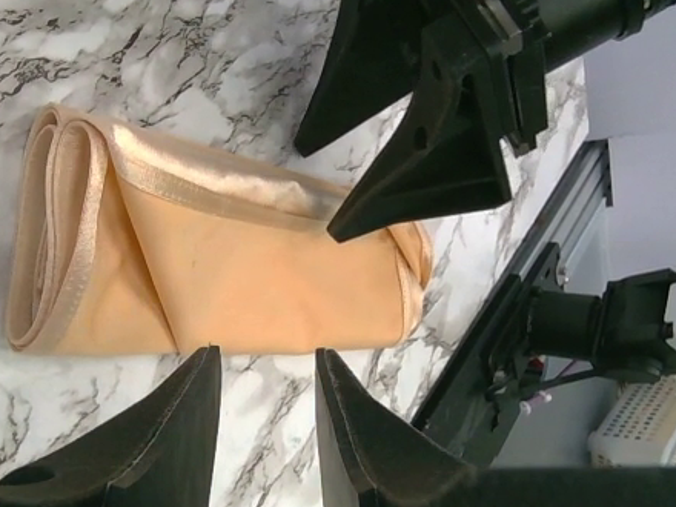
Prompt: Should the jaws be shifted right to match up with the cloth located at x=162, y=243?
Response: no

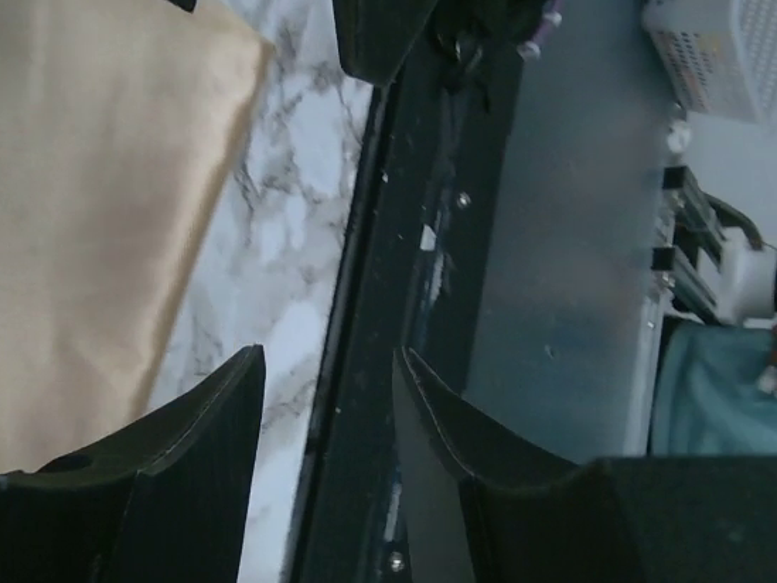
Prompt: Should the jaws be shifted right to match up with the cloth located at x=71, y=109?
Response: no

